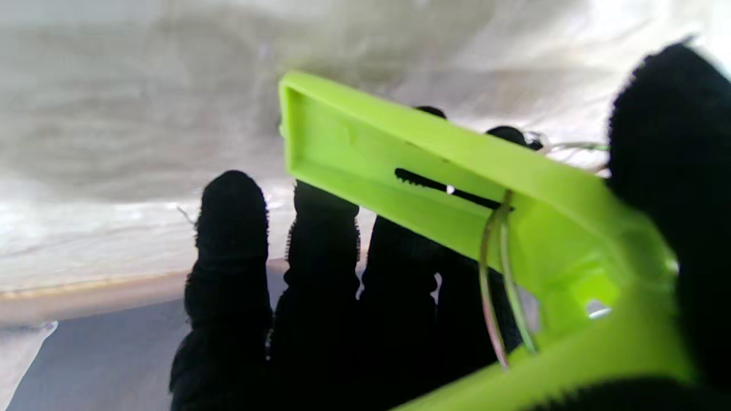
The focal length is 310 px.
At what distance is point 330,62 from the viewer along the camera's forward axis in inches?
2.94

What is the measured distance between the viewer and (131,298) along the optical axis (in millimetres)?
365

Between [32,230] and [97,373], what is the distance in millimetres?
265

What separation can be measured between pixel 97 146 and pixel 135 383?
35.6 centimetres

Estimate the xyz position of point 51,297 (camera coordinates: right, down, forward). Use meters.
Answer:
(-0.337, 0.100, 0.328)

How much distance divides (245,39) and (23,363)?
44.8 cm

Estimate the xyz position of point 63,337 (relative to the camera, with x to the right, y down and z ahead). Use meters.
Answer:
(-0.326, 0.143, 0.330)

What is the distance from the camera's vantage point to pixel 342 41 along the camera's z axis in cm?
6.9

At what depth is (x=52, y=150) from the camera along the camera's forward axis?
0.293ft

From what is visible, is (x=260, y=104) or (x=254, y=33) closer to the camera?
(x=254, y=33)

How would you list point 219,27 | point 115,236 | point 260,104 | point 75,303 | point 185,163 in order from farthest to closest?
point 75,303, point 115,236, point 185,163, point 260,104, point 219,27

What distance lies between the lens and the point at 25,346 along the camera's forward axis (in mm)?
314

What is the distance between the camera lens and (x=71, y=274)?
285 mm

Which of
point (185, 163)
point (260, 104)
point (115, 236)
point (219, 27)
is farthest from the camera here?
point (115, 236)

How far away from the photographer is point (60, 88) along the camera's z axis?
67 mm

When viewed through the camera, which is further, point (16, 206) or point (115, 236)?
point (115, 236)

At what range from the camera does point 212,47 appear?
0.208ft

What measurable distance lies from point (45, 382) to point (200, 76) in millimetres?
424

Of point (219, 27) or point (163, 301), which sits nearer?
point (219, 27)

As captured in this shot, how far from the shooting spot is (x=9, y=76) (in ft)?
0.202

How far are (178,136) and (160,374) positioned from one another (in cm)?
36.1

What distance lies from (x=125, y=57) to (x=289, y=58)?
0.106 ft

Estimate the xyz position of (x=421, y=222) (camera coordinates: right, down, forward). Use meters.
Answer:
(0.017, 0.005, 0.093)
